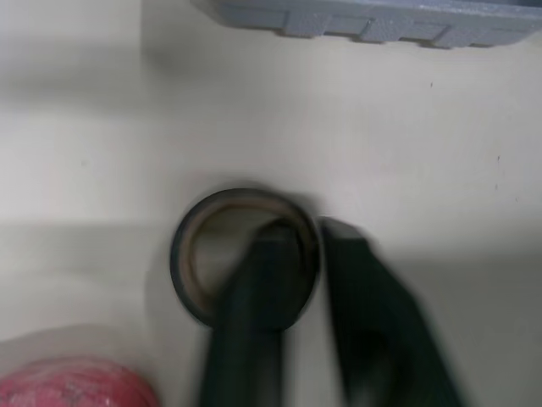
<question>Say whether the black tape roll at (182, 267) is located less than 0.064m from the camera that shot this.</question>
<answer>no</answer>
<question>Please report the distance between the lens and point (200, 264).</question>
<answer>0.094m</answer>
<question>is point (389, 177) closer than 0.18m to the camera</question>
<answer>yes</answer>
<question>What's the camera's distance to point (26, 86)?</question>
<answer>0.093m</answer>
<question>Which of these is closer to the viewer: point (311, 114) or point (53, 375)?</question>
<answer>point (53, 375)</answer>
